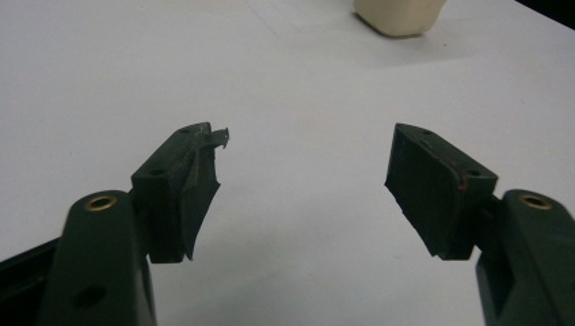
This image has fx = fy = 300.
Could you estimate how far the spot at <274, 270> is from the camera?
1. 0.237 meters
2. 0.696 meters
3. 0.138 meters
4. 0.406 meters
3.
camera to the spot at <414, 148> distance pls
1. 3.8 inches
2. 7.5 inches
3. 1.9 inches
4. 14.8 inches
1.
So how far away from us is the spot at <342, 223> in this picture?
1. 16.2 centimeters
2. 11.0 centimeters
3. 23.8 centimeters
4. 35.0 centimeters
1.
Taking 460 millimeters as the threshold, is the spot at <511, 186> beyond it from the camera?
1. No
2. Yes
1.
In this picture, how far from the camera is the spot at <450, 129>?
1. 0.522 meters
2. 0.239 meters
2.
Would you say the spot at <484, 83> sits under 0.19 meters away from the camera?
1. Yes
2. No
2.
